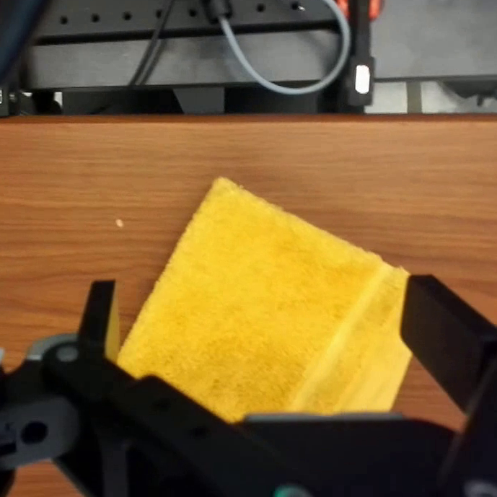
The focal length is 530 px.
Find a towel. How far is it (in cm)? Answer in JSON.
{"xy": [257, 295], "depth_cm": 37.2}
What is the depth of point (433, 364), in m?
0.144
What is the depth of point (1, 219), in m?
0.415
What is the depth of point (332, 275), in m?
0.362
